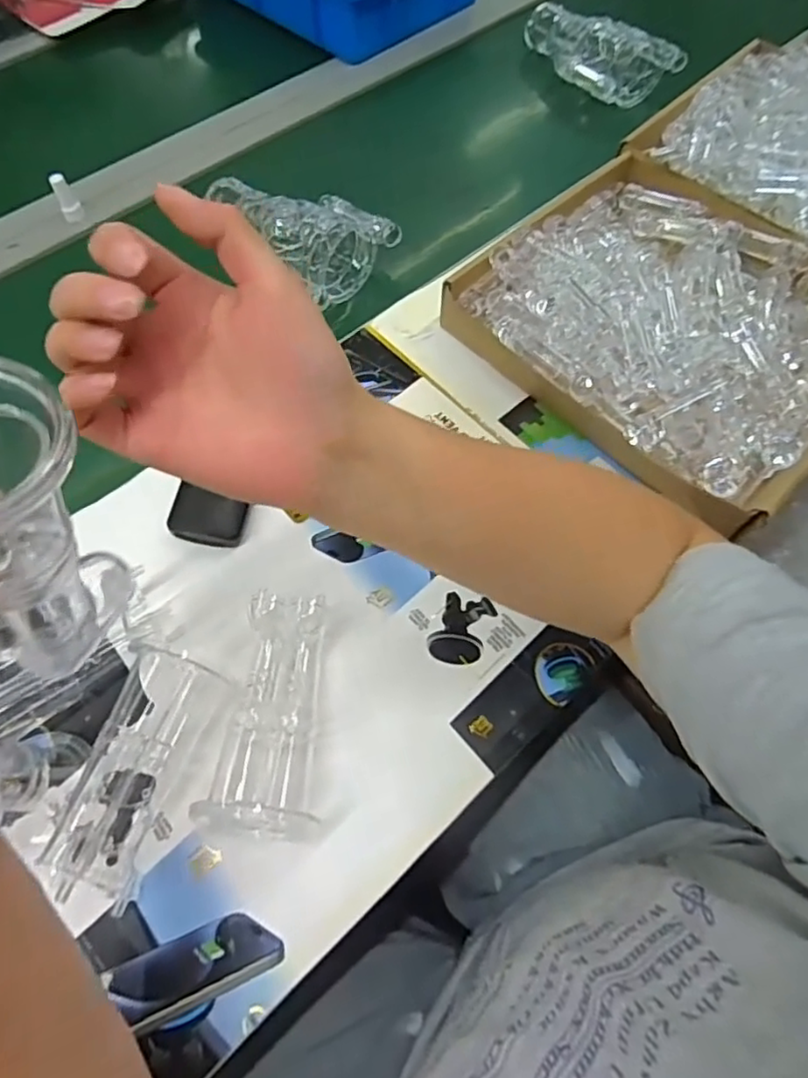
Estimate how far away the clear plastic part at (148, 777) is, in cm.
37.7
